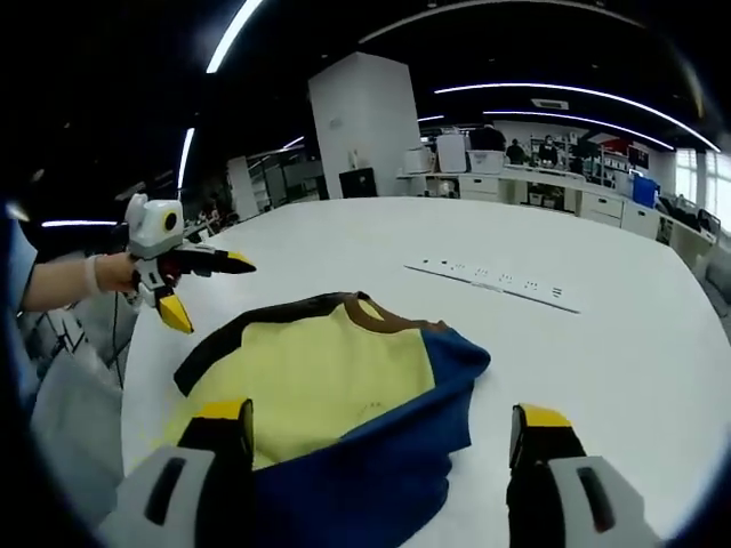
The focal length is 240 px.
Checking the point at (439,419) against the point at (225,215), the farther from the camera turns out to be the point at (225,215).
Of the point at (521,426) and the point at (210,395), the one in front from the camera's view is the point at (521,426).
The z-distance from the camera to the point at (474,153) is 1.750 meters.
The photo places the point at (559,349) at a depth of 0.200 meters.
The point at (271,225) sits 1.058 meters from the camera.
